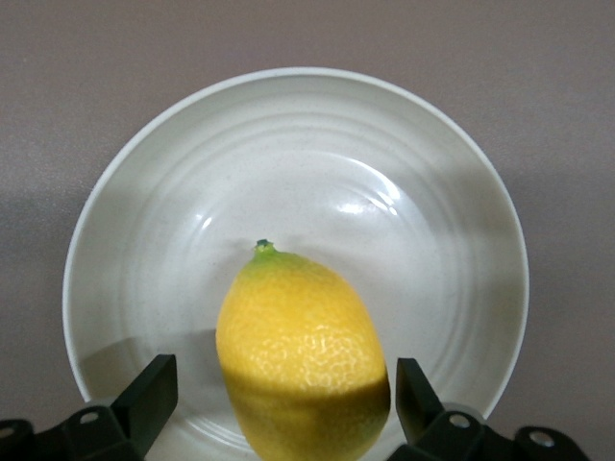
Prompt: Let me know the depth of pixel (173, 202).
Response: Approx. 151 mm.

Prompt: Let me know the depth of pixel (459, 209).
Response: Approx. 166 mm.

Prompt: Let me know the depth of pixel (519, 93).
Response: Approx. 180 mm.

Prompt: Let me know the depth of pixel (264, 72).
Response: Approx. 138 mm.

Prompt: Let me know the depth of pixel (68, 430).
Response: Approx. 98 mm.

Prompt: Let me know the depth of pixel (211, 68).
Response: Approx. 161 mm.

